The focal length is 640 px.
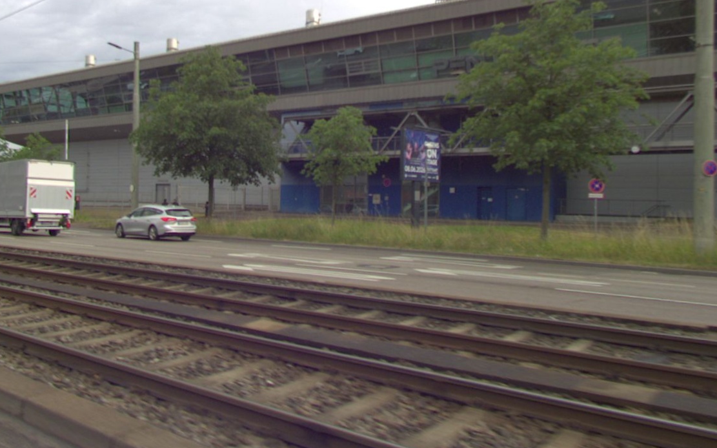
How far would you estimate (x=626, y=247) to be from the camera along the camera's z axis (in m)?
19.9

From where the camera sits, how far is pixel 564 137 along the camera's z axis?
77.1ft

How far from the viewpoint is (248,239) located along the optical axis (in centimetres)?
2948

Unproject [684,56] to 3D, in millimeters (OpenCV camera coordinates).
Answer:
(18729, -9578, 40355)

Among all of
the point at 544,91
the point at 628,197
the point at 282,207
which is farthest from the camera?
the point at 282,207

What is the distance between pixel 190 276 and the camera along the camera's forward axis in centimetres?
1206

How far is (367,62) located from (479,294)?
1651 inches

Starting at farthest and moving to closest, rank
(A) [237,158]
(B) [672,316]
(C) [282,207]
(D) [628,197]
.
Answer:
1. (C) [282,207]
2. (D) [628,197]
3. (A) [237,158]
4. (B) [672,316]

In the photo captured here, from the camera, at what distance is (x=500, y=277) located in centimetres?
1443

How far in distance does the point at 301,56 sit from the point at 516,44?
32.2 meters

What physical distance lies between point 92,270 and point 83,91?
63.0 m

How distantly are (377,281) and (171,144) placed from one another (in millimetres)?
23655

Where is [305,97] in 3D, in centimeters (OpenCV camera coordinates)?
(-451, -1032, 5373)

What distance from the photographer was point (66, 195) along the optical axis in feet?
86.0

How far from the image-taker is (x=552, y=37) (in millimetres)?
22895

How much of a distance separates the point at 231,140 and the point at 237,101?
4286mm

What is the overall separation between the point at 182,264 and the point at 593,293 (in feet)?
28.5

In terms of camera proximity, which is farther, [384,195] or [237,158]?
[384,195]

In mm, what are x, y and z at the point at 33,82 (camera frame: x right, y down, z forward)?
(-39353, -16666, 72594)

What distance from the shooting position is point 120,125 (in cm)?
6628

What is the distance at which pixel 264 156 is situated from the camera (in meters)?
35.2

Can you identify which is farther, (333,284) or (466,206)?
(466,206)

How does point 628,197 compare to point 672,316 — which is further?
point 628,197
